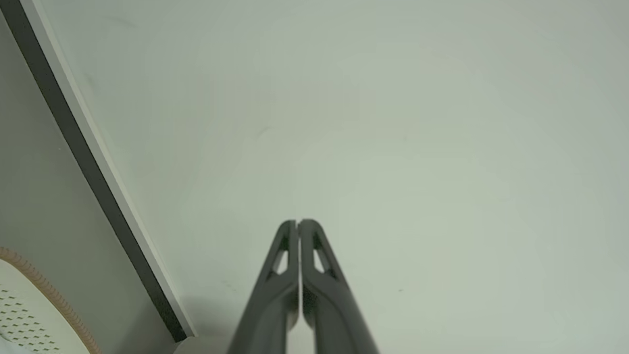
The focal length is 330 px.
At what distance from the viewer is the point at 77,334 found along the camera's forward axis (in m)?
0.400

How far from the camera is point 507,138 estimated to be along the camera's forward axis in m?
0.583

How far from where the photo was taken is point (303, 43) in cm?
52.5

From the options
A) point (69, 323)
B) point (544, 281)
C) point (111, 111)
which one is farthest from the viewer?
point (544, 281)

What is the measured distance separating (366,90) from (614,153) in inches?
17.35

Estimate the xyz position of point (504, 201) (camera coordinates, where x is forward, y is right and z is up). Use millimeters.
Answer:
(637, 355, -47)

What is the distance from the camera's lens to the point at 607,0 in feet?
1.595

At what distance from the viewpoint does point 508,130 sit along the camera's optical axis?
57.6cm

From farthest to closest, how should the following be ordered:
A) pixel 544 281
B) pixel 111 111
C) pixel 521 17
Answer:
1. pixel 544 281
2. pixel 111 111
3. pixel 521 17

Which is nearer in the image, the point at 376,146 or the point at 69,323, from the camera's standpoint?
the point at 69,323

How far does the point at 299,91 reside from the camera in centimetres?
55.7

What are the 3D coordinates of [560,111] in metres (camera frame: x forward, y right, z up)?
(0.559, 0.396, 0.105)

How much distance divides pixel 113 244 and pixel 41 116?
0.294 metres

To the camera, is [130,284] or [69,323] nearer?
[69,323]

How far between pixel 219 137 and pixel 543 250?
0.680 metres

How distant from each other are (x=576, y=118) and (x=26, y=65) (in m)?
0.928

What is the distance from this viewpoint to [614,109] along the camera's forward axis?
0.552 meters

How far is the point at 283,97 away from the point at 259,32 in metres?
0.105

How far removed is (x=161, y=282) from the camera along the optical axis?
751mm

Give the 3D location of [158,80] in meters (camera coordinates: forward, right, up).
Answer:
(0.553, -0.265, 0.165)

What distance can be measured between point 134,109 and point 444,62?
1.728 feet

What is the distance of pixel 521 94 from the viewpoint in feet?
1.804

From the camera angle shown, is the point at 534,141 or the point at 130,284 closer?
the point at 534,141
